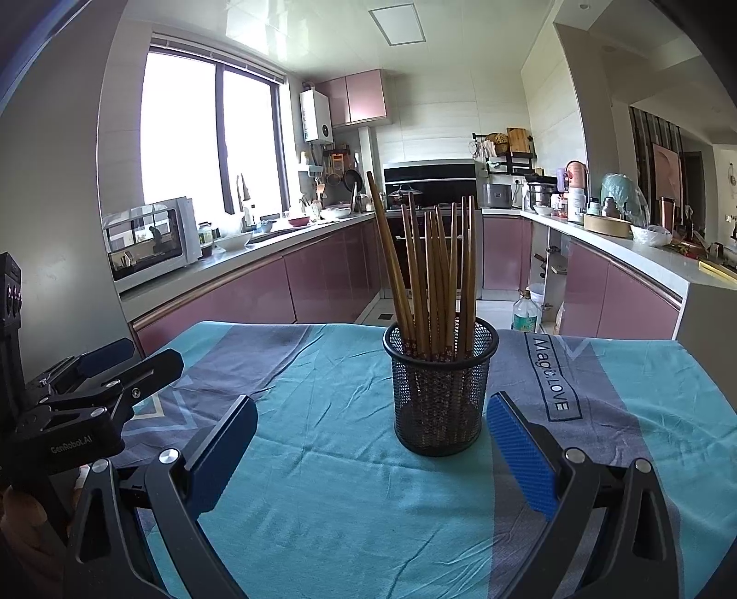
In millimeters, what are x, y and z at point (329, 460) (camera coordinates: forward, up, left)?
(202, -112, 33)

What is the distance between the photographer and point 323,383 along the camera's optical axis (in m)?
0.297

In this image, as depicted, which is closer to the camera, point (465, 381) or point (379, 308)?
point (465, 381)

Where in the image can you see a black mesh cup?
[440,392]

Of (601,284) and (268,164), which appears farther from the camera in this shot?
(268,164)

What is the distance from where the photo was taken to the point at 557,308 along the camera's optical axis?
4.549 feet

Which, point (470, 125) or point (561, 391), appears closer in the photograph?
point (561, 391)

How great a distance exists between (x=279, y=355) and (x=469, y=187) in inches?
92.67

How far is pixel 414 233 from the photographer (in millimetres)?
237

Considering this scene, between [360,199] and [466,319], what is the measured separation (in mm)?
2304

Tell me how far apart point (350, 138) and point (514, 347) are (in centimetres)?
272.4

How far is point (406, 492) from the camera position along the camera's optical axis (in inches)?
6.70

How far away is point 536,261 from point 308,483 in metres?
1.902

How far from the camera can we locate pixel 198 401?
10.82 inches

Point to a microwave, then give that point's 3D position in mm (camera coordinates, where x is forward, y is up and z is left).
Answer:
[151,242], at (644, 232, 664)

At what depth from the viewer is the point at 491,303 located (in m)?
2.089

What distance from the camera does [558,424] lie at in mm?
194

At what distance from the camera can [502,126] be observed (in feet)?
6.236

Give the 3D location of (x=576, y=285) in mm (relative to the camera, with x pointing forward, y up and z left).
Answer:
(931, 139, -836)
